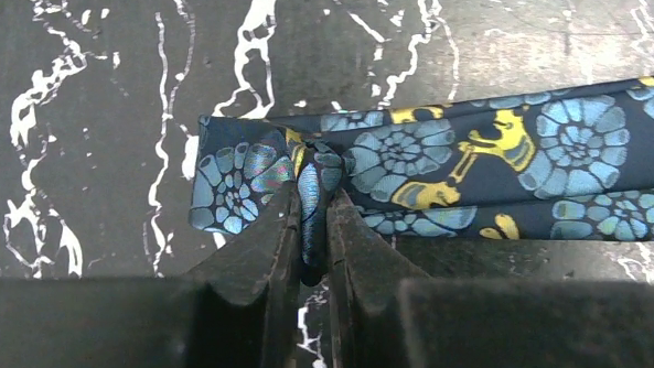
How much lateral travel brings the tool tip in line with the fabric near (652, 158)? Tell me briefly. Probably 10.9 cm to the right.
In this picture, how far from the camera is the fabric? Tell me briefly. 15.1 cm, roughly.
